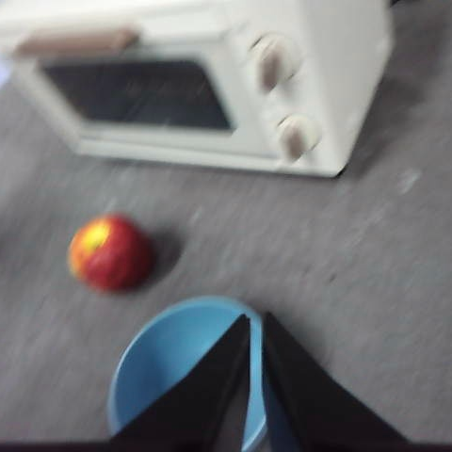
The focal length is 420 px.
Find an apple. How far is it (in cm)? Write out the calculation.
Position in the image: (111, 256)
Edges: (82, 227), (138, 283)
Size in the image = sqrt((138 - 82)**2 + (283 - 227)**2) = 79 px
Real size ~ 7.4 cm
Depth = focal length * real size / size in the image = 420 * 7.4 / 79 = 39.3 cm
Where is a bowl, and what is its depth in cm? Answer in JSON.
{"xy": [172, 343], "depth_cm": 33.7}
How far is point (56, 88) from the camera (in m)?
0.486
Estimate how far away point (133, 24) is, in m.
0.346
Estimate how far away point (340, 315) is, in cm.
34.2
